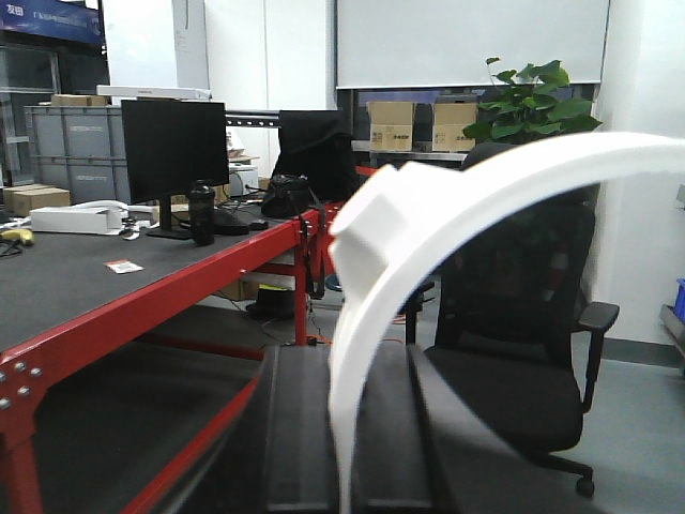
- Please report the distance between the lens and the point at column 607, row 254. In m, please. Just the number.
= 2.7
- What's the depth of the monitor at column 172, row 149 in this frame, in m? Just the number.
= 1.9
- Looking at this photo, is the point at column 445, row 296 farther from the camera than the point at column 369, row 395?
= yep
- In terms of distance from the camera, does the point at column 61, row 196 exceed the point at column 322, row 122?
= nope
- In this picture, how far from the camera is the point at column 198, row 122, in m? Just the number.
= 2.0
